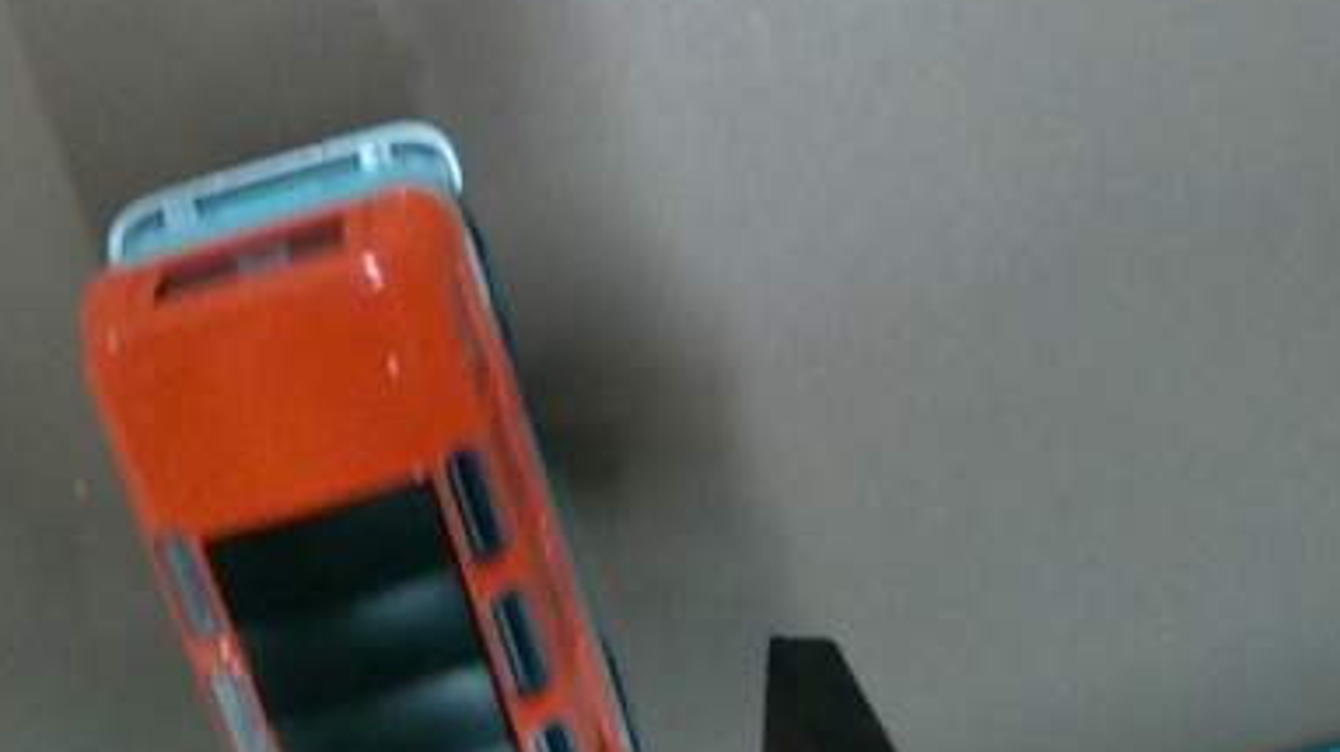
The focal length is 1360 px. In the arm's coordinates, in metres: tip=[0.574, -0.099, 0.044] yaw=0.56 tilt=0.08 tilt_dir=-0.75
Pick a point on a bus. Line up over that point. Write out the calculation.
Bus: at (369, 596)
Spot straight below the gripper: (381, 669)
Gap right in the picture ≈ 0.000 m
Gap up in the picture ≈ 0.013 m
Picture right, in the arm's axes = (cos(yaw), sin(yaw)) = (cos(0.56), sin(0.56)) = (0.847, 0.531)
Picture up, in the arm's axes = (-sin(yaw), cos(yaw)) = (-0.531, 0.847)
Move = gap right × picture right + gap up × picture up = 0.000 × (0.847, 0.531) + 0.013 × (-0.531, 0.847) = (-0.007, 0.011) m
Goal = tip + move = (0.574, -0.099) + (-0.007, 0.011) = (0.567, -0.088) m
Length of the move = √((-0.007)² + 0.011²) = 0.013 m
Already lined up (within 0.02 m)? 0.013 < 0.02, so yes
